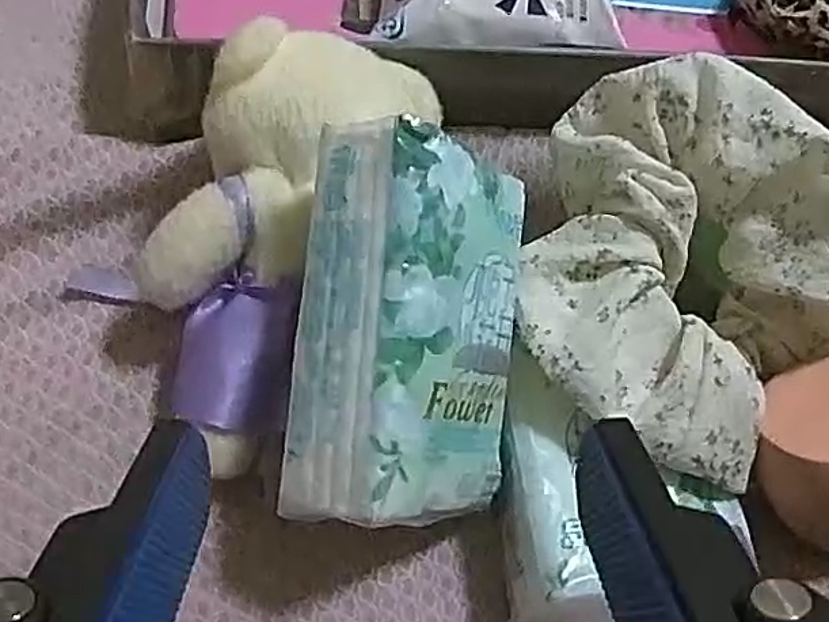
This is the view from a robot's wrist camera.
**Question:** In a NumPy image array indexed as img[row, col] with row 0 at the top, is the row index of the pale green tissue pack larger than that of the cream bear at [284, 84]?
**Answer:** Yes

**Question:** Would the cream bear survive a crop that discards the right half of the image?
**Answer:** Yes

